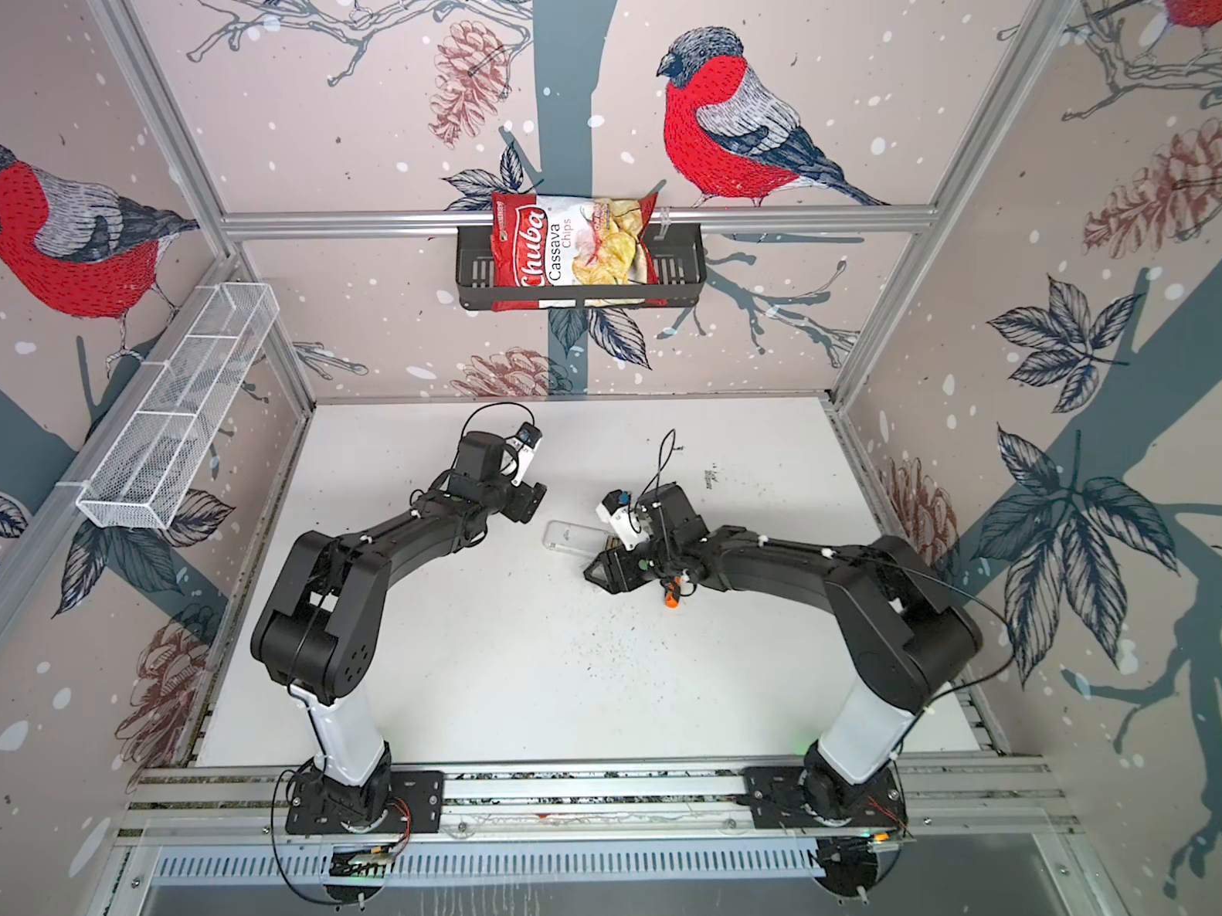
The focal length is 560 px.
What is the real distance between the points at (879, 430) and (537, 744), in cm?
89.8
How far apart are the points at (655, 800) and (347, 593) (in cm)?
54.2
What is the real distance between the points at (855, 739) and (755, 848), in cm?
24.3
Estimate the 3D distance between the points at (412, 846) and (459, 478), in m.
0.47
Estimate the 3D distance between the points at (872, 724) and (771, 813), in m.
0.26
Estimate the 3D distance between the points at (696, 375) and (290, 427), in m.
0.91
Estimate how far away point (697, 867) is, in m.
0.70
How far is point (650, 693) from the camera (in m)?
0.84
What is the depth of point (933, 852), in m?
0.72
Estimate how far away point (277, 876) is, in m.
0.70
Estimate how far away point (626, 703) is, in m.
0.83
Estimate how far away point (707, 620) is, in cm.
91.2
